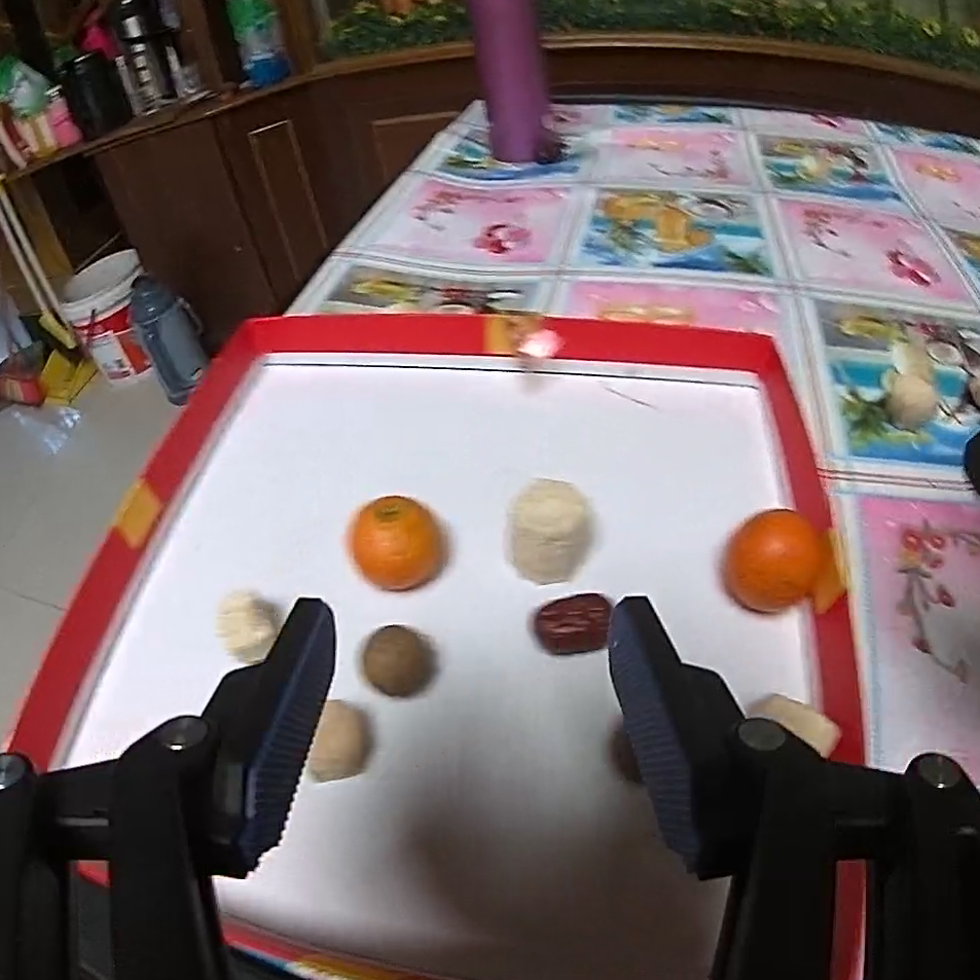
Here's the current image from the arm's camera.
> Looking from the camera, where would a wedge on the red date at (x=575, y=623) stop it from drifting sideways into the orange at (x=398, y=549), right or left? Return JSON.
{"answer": "left"}
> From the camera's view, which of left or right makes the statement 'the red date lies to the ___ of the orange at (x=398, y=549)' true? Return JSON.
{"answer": "right"}
